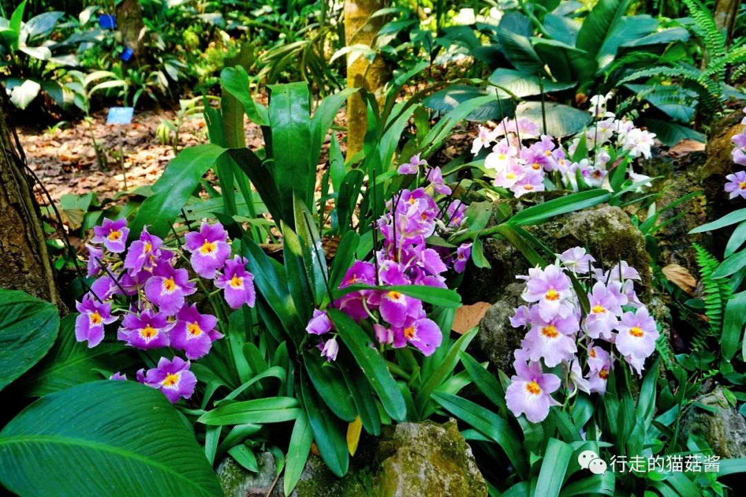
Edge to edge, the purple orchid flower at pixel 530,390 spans 7cm.
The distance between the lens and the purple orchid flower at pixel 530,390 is 91cm.
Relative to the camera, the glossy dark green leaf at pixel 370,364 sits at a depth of 84cm.
